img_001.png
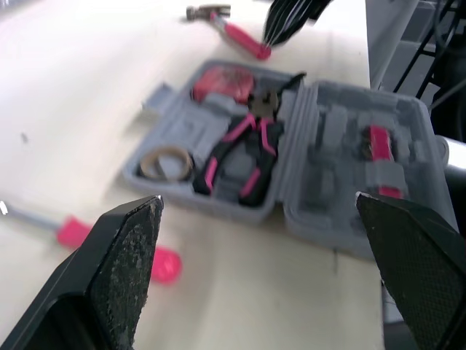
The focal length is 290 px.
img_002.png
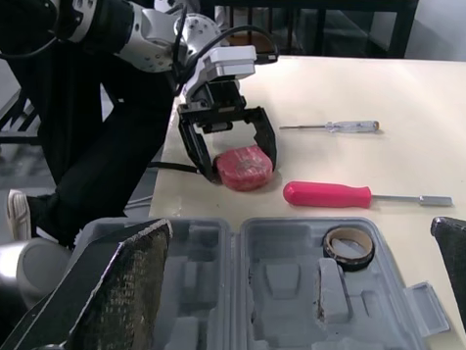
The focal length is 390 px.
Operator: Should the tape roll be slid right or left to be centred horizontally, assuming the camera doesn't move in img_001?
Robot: right
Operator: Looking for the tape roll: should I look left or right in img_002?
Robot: right
